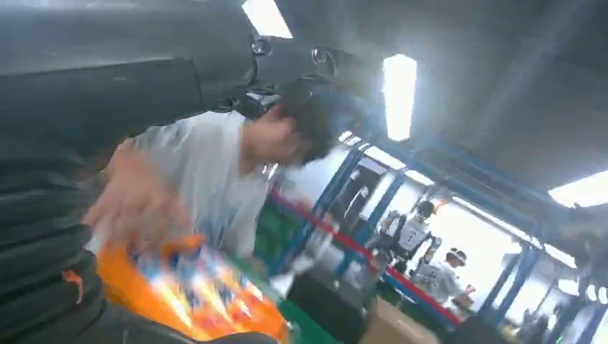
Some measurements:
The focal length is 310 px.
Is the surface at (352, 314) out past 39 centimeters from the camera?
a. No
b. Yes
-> b
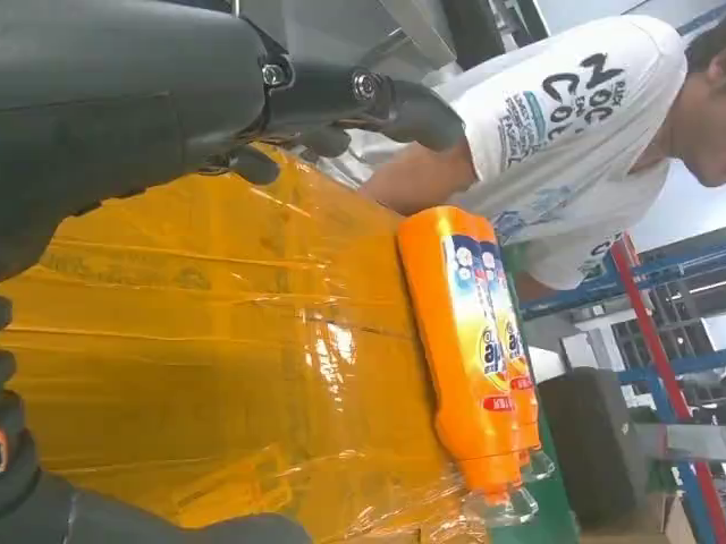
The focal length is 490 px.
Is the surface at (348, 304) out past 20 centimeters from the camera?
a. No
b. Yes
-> b
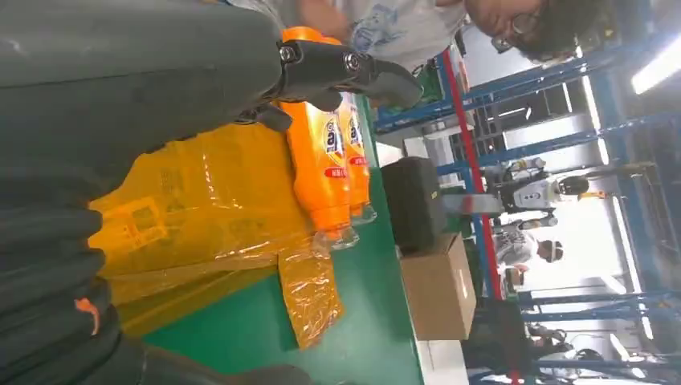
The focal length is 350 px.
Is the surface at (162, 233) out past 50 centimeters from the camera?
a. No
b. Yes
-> a
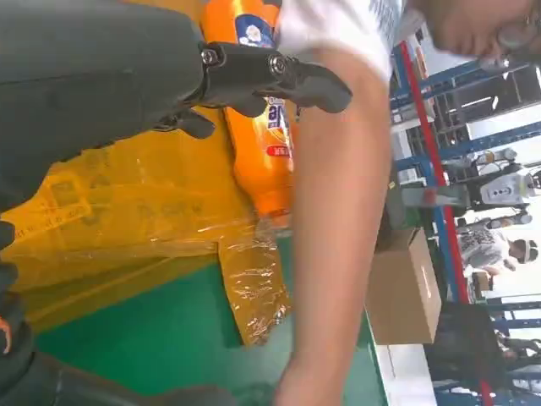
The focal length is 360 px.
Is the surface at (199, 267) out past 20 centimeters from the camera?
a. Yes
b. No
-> a
